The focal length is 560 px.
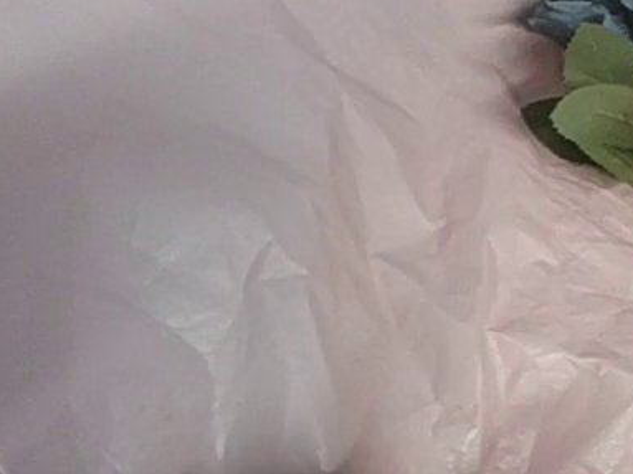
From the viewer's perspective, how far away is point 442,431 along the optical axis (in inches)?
6.46

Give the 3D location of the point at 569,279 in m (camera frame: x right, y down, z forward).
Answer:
(0.090, 0.015, 0.184)

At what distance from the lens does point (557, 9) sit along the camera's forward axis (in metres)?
0.21

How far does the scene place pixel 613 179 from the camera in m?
0.20

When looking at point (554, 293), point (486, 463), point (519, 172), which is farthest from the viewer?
point (519, 172)

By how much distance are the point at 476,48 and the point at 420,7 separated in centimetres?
3.7

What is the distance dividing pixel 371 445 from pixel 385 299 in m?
0.05

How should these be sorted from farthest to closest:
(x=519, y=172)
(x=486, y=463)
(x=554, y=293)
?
1. (x=519, y=172)
2. (x=554, y=293)
3. (x=486, y=463)

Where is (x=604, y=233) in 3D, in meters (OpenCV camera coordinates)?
(0.109, -0.002, 0.191)

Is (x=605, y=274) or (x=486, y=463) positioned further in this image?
(x=605, y=274)

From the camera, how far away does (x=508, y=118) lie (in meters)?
0.22

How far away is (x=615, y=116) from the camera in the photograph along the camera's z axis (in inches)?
6.92

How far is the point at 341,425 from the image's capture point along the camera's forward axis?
0.16 metres

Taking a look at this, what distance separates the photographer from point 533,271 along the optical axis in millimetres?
187

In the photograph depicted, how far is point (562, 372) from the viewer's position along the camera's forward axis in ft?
0.55

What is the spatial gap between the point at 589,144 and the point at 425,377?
0.10 meters

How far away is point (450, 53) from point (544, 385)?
0.15 meters

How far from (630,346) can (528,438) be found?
0.168ft

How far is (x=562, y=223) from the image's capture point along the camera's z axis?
19.5cm

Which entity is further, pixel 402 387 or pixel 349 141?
pixel 349 141

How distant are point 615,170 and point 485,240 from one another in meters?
0.06

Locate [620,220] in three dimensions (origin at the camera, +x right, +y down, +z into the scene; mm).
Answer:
(118, -8, 194)

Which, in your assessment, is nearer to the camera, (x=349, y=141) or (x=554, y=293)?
(x=554, y=293)
